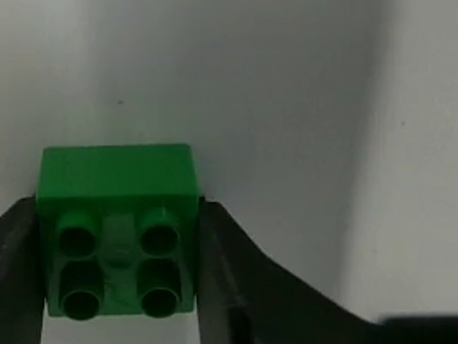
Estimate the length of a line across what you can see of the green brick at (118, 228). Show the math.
Physical span ≈ 3.6 cm
Edges: (117, 145), (121, 315)
Apparent span = √((121 - 117)² + (315 - 145)²) = 170 px
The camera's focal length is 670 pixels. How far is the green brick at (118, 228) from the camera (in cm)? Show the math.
Depth = focal length · physical span / apparent span = 670 · 3.6 / 170 = 14.2 cm
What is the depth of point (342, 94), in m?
0.141
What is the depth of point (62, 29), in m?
0.131
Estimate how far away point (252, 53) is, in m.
0.135
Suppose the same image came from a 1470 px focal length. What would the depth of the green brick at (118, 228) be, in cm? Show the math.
Depth = focal length · physical span / apparent span = 1470 · 3.6 / 170 = 31.1 cm
